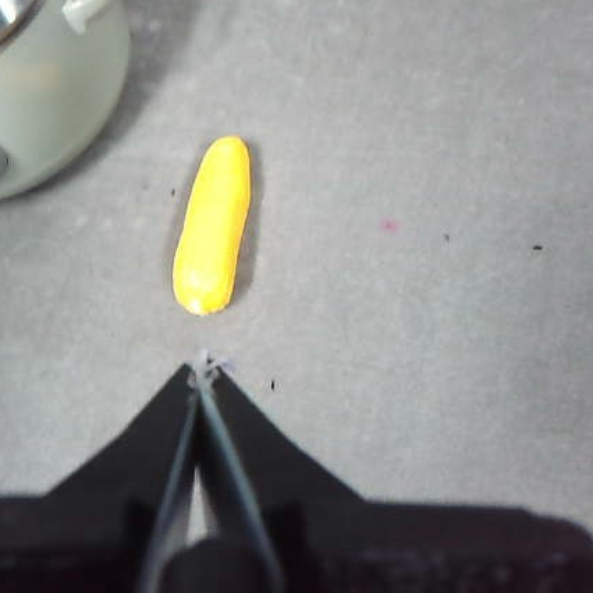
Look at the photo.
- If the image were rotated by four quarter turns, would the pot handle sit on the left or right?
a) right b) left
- b) left
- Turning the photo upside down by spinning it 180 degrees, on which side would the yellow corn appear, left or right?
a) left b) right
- b) right
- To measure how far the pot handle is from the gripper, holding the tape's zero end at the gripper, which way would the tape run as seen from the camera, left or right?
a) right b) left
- b) left
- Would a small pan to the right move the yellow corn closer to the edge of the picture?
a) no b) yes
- b) yes
